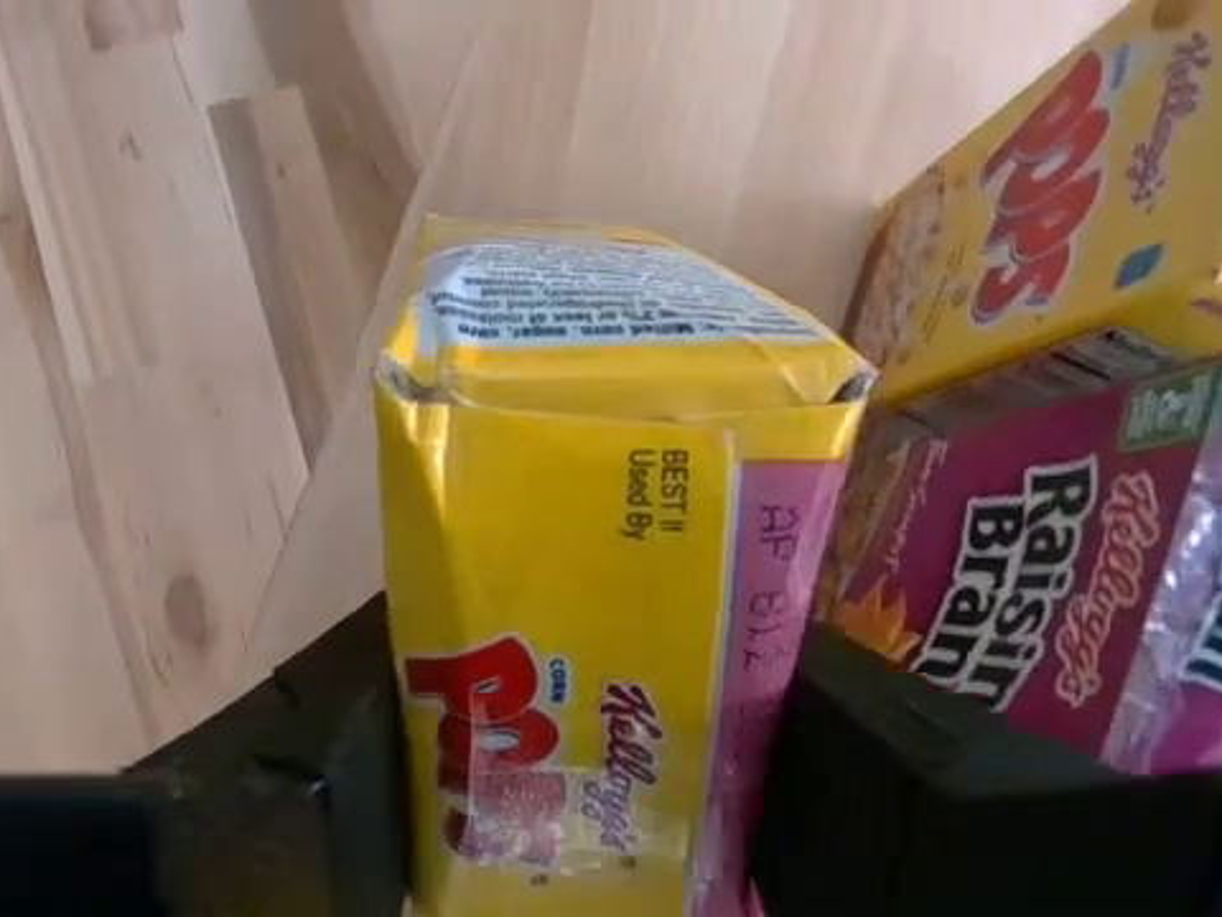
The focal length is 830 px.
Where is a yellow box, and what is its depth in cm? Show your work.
Position in the image: (617, 398)
Edge pixels: (385, 535), (798, 636)
Span in pixels = √((798 − 385)² + (636 − 535)²) = 425 px
Actual span ≈ 3.7 cm
Distance = focal length × actual span / span in pixels = 830 × 3.7 / 425 = 7.2 cm
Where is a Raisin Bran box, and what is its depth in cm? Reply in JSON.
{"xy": [1057, 571], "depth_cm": 12.5}
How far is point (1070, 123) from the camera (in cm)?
16.2
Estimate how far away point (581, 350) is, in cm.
6.8
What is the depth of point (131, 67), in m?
0.384
